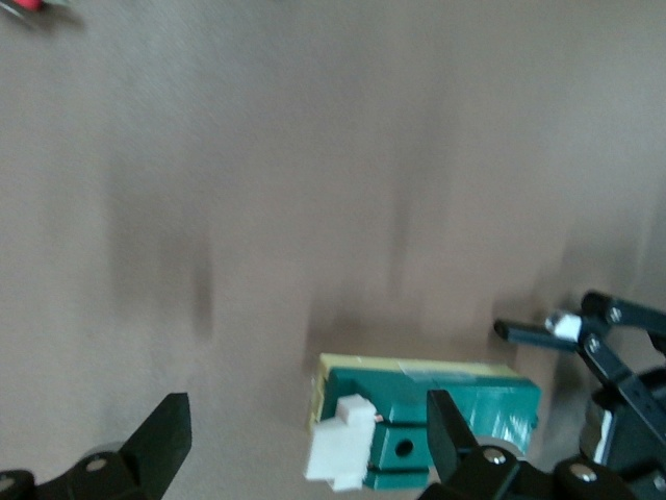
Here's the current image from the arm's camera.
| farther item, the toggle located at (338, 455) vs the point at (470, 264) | the point at (470, 264) |
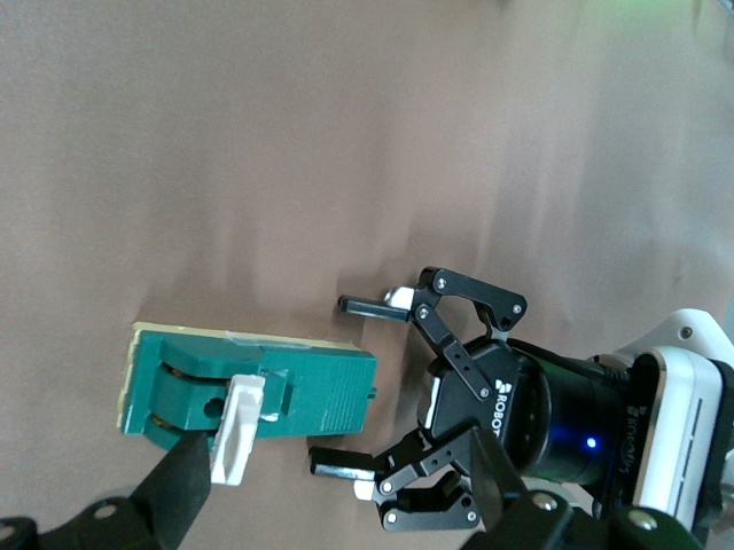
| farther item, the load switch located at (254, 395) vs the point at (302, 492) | the point at (302, 492) |
